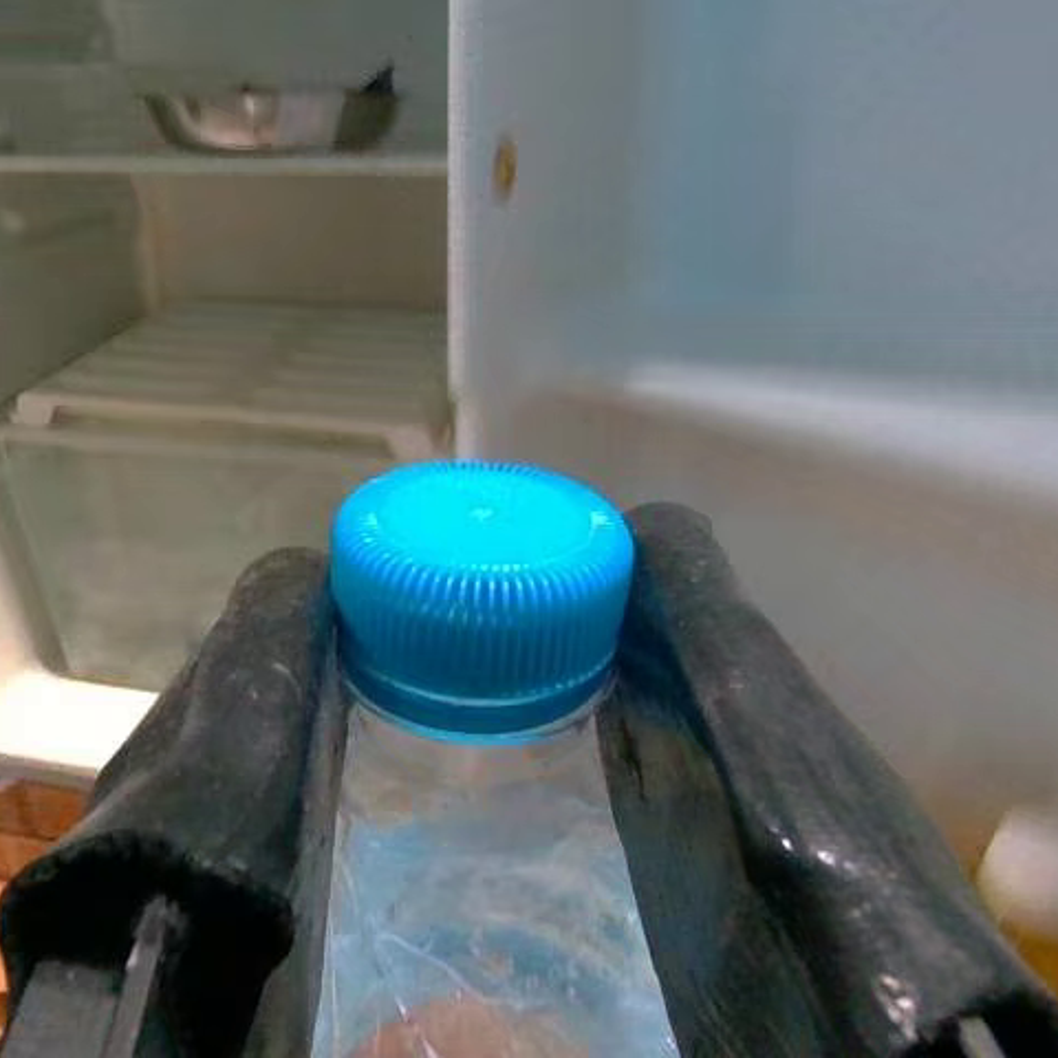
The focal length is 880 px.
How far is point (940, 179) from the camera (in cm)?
22.5
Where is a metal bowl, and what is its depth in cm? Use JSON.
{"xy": [270, 113], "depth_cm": 46.8}
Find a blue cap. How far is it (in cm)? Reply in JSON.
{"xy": [479, 583], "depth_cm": 7.4}
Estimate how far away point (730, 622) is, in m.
0.071
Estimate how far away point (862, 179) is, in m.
0.235
